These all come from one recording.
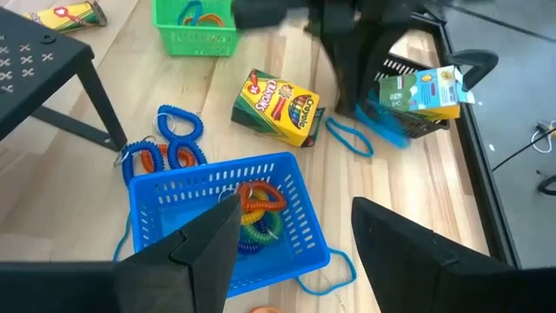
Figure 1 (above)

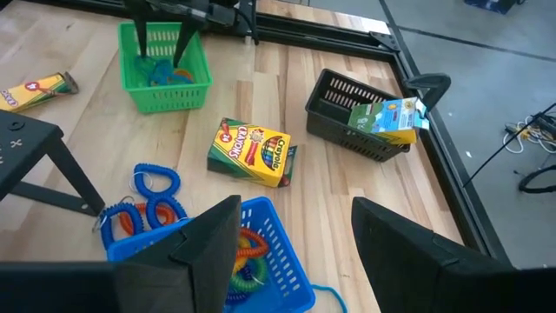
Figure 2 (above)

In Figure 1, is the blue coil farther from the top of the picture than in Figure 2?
No.
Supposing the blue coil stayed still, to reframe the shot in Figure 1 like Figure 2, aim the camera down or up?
Up.
